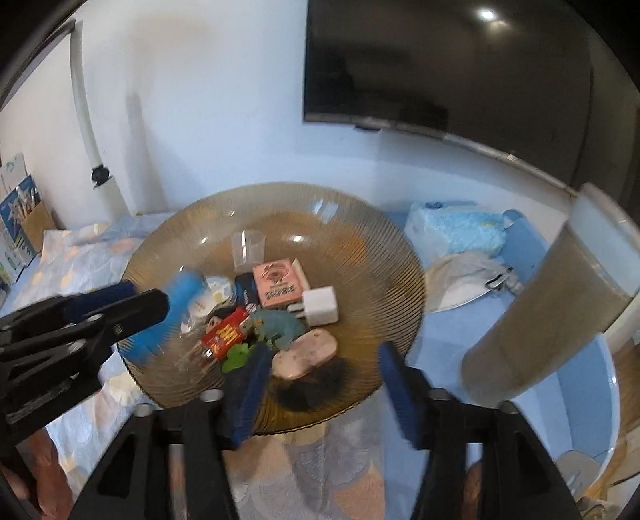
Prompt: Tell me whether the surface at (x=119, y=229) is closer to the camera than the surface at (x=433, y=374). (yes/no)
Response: No

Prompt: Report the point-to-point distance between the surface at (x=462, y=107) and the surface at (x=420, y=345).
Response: 24.5 cm

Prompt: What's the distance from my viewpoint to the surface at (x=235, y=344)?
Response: 18.6 cm

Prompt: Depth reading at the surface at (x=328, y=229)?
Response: 28.6 cm

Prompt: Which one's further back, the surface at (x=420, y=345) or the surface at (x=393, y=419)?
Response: The surface at (x=420, y=345)

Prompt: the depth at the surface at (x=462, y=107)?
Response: 16.9 cm

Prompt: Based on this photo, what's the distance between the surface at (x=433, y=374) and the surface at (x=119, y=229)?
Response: 46.7 cm

